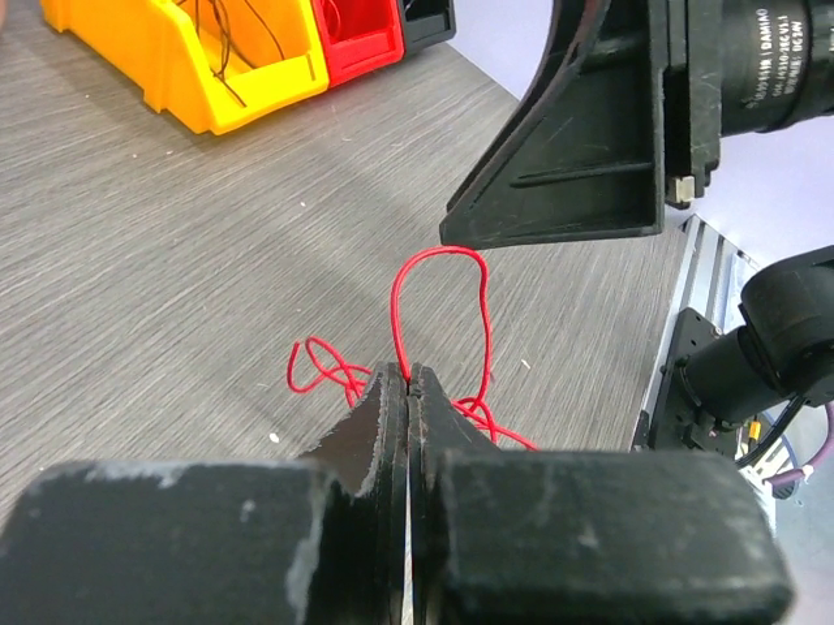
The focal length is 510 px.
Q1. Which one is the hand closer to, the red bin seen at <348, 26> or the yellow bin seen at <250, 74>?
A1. It would be the yellow bin.

